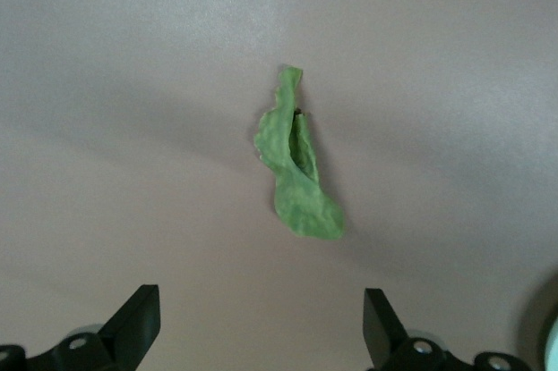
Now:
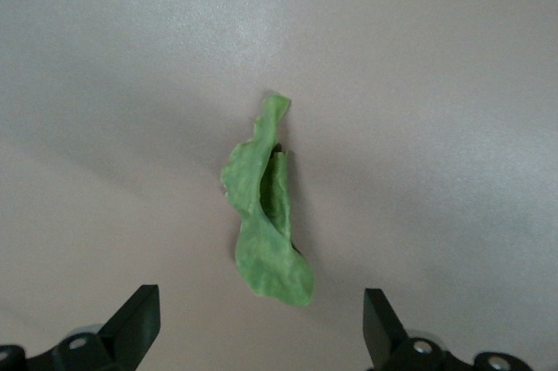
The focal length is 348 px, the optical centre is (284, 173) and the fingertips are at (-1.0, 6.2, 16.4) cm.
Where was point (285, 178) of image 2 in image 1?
[307, 134]
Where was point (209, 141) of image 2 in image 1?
[238, 116]
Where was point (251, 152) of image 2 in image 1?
[277, 117]
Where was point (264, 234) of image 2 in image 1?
[297, 182]
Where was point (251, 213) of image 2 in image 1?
[284, 166]
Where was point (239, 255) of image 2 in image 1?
[279, 205]
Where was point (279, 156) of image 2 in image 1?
[300, 118]
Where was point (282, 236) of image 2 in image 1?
[312, 181]
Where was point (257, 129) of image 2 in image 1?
[278, 98]
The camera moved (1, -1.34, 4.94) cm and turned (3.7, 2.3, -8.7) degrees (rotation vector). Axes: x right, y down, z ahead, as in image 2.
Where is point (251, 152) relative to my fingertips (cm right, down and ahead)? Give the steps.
Same point in image 1: (277, 117)
Lens distortion: small
With the camera's turn undone = (277, 117) rotated by (-3.7, -2.3, 8.7) degrees = (270, 138)
Disparity in x = 270 - 251 = 19 px
Pixels from centre = 270 - 284 = -14 px
Depth = (focal length * move right - pixels from centre * move ahead) / disparity = (348 * 1 - (-14) * 4.94) / 19 = (348 - (-69.16)) / 19 = 417.16 / 19 = 22.0 cm
Right of the camera = (x - centre x) * depth / focal length = (251 - 284) * 22.0 / 348 = -2.1 cm
Down from the camera = (y - centre y) * depth / focal length = (152 - 173) * 22.0 / 348 = -1.3 cm
Offset = (right, down, depth) - fingertips = (-2.1, -1.3, 22.0) - (-1.0, 6.2, 16.4) = (-1.1, -7.5, 5.6) cm
Between the fingers? no
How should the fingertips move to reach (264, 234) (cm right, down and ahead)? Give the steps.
Same point in image 1: (297, 182)
Lens distortion: small
With the camera's turn undone = (297, 182) rotated by (-3.7, -2.3, 8.7) degrees = (280, 205)
Disparity in y = 205 - 234 = -29 px
Pixels from centre = 205 - 173 = 32 px
Depth = (focal length * move down - pixels from centre * move ahead) / disparity = (348 * (-1.34) - 32 * 4.94) / (-29) = (-466.32 - 158.08) / (-29) = -624.4 / (-29) = 21.5 cm
Right of the camera = (x - centre x) * depth / focal length = (264 - 284) * 21.5 / 348 = -1.2 cm
Down from the camera = (y - centre y) * depth / focal length = (234 - 173) * 21.5 / 348 = 3.8 cm
Offset = (right, down, depth) - fingertips = (-1.2, 3.8, 21.5) - (-1.0, 6.2, 16.4) = (-0.2, -2.4, 5.1) cm
Between the fingers? no
